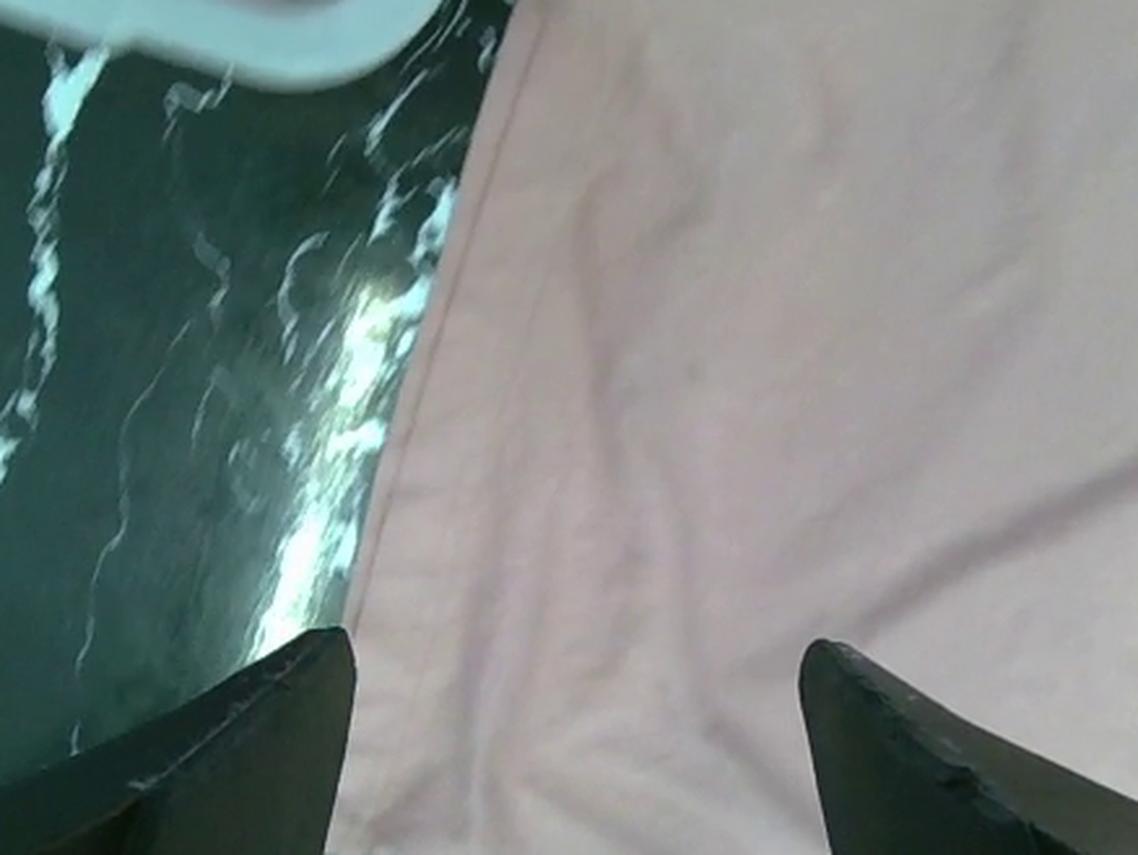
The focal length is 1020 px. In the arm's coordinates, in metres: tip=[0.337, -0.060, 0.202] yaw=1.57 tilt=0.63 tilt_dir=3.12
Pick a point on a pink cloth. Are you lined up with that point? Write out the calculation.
Pink cloth: pixel (931, 284)
Spot straight below the gripper: (573, 458)
Error right in the image ≈ 0.113 m
Error up in the image ≈ 0.058 m
Image right, in the arm's axes = (cos(yaw), sin(yaw)) = (cos(1.57), sin(1.57)) = (0.001, 1.000)
Image up, in the arm's axes = (-sin(yaw), cos(yaw)) = (-1.000, 0.001)
Move = error right · image right + error up · image up = 0.113 · (0.001, 1.000) + 0.058 · (-1.000, 0.001) = (-0.058, 0.113) m
Goal = tip + move = (0.337, -0.060) + (-0.058, 0.113) = (0.279, 0.053) m
Distance to move = √((-0.058)² + 0.113²) = 0.127 m
Lined up (within 0.02 m)? 0.127 ≥ 0.02, so no
